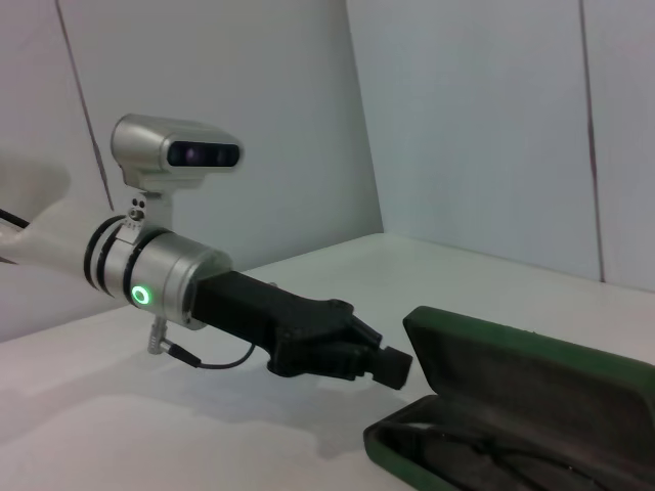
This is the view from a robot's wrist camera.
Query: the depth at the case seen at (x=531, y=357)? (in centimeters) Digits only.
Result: 32.1
